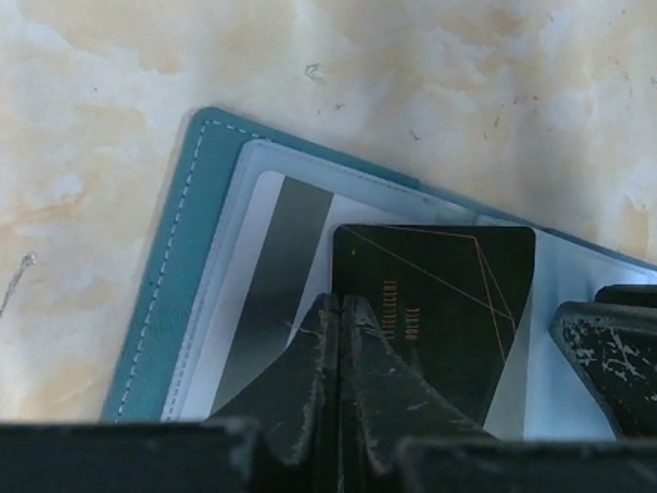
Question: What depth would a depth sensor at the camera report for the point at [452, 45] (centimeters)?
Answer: About 16.7 centimeters.

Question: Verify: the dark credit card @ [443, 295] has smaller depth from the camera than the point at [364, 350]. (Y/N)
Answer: N.

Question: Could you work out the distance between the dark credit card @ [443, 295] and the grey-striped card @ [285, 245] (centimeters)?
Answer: About 4.1 centimeters.

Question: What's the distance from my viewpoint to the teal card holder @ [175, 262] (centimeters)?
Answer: About 14.9 centimeters.

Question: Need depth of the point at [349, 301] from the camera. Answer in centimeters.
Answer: About 13.8 centimeters.

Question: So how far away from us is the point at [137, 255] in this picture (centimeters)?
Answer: About 14.7 centimeters.

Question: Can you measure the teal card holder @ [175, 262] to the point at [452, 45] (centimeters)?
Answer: About 9.0 centimeters.

